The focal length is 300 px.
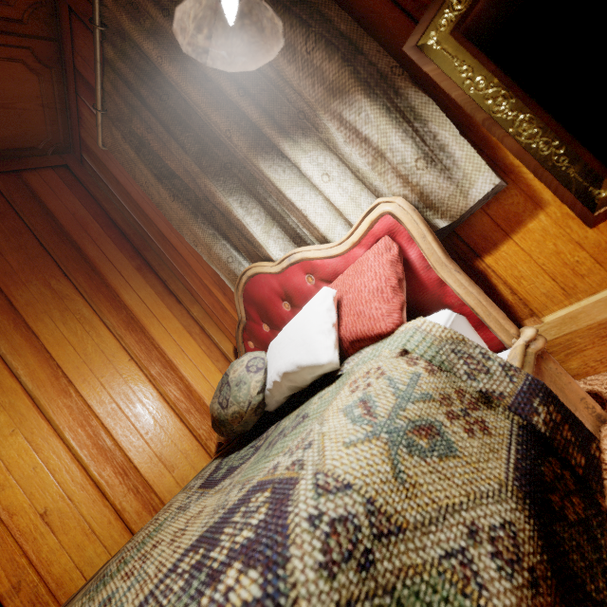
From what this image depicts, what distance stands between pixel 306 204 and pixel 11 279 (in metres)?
1.78

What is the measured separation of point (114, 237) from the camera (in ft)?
7.06

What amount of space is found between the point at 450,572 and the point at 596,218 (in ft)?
1.77

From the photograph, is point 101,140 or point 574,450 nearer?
point 574,450

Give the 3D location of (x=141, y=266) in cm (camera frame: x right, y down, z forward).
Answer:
(-114, -26, 214)

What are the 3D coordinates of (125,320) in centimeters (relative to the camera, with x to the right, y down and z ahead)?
(-111, 10, 190)

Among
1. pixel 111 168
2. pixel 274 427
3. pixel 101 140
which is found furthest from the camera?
pixel 111 168

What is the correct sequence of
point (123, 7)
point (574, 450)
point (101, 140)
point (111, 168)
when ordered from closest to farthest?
point (574, 450), point (123, 7), point (101, 140), point (111, 168)

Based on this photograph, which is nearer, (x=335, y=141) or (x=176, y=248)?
(x=335, y=141)

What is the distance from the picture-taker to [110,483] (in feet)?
4.84

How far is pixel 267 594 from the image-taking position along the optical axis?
296mm

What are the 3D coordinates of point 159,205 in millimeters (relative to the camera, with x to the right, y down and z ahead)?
(-823, -562, 1737)

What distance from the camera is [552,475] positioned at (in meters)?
0.46

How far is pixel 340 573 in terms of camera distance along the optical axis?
0.31m

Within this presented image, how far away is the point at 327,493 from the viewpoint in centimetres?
37

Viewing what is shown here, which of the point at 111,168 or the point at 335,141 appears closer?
the point at 335,141

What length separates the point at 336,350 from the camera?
0.77 meters

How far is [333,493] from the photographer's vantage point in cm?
37

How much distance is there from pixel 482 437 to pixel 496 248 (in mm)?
658

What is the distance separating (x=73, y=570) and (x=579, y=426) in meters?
1.88

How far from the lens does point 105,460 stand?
1.51 m

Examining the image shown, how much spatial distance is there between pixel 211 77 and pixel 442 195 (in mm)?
961

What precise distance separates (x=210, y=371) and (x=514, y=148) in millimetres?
1902
